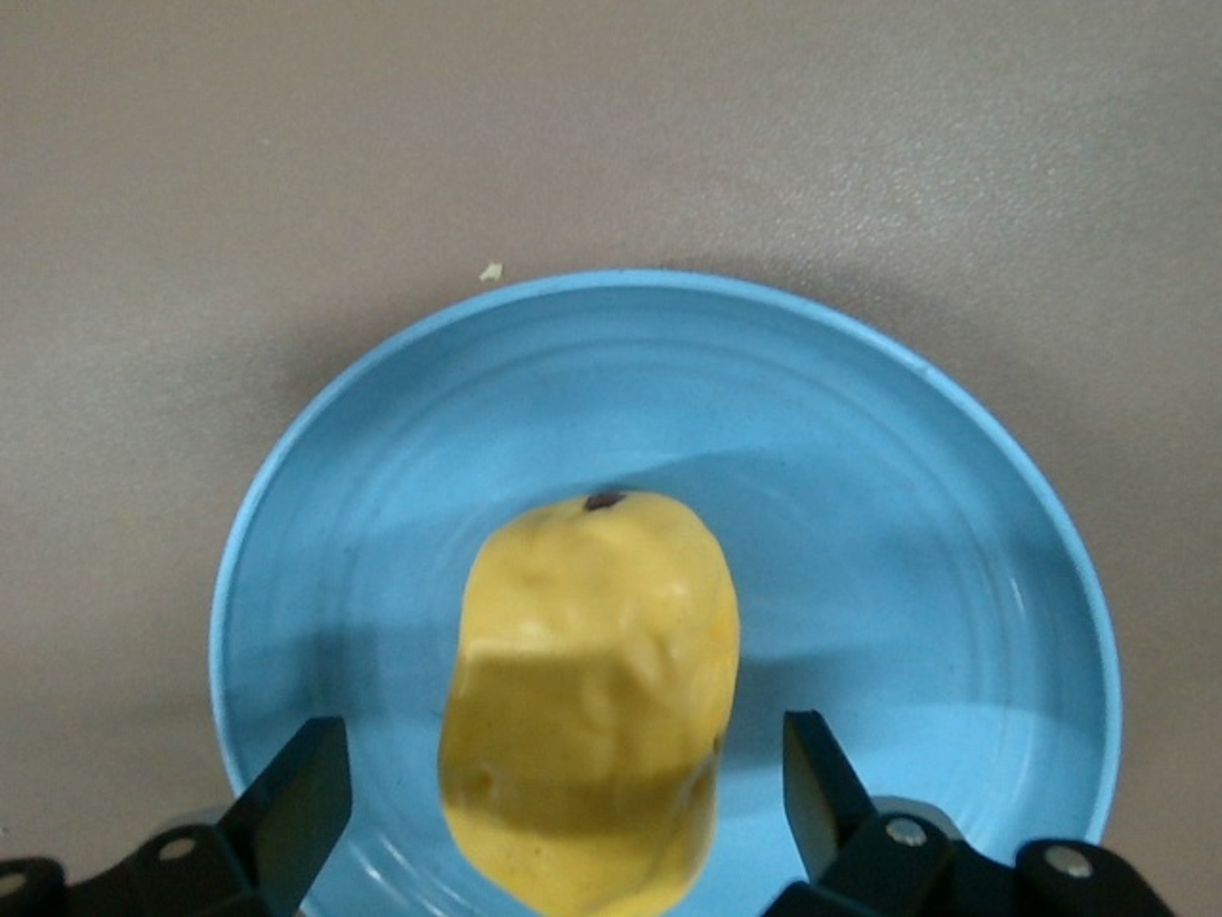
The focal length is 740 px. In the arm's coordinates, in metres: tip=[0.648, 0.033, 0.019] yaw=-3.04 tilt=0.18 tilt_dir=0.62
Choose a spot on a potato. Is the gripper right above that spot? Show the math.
Potato: at (594, 692)
Where the gripper would land: (566, 730)
Gap right in the image ≈ 0.011 m
Gap up in the image ≈ 0.024 m
Image right, in the arm's axes = (cos(yaw), sin(yaw)) = (cos(-3.04), sin(-3.04)) = (-0.995, -0.101)
Image up, in the arm's axes = (-sin(yaw), cos(yaw)) = (0.101, -0.995)
Move = gap right × image right + gap up × image up = 0.011 × (-0.995, -0.101) + 0.024 × (0.101, -0.995) = (-0.009, -0.025) m
Goal = tip + move = (0.648, 0.033) + (-0.009, -0.025) = (0.639, 0.008) m
Length of the move = √((-0.009)² + (-0.025)²) = 0.027 m
Lined up (within 0.02 m)? 0.027 ≥ 0.02, so no
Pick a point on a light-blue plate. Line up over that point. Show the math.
Light-blue plate: at (900, 518)
Where the gripper would land: (566, 730)
Gap right in the image ≈ 0.071 m
Gap up in the image ≈ 0.047 m
Image right, in the arm's axes = (cos(yaw), sin(yaw)) = (cos(-3.04), sin(-3.04)) = (-0.995, -0.101)
Image up, in the arm's axes = (-sin(yaw), cos(yaw)) = (0.101, -0.995)
Move = gap right × image right + gap up × image up = 0.071 × (-0.995, -0.101) + 0.047 × (0.101, -0.995) = (-0.066, -0.054) m
Goal = tip + move = (0.648, 0.033) + (-0.066, -0.054) = (0.582, -0.021) m
Length of the move = √((-0.066)² + (-0.054)²) = 0.085 m
Lined up before moving (within 0.02 m)? 0.085 ≥ 0.02, so no
